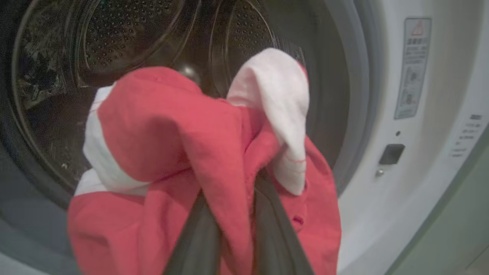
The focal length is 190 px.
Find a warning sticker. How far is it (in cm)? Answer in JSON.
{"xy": [416, 26], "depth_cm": 12.1}
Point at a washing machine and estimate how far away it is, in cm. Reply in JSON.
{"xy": [392, 54], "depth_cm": 12.7}
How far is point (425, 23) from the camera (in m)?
0.121
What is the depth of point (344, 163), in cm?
16.1
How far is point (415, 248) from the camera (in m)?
0.260
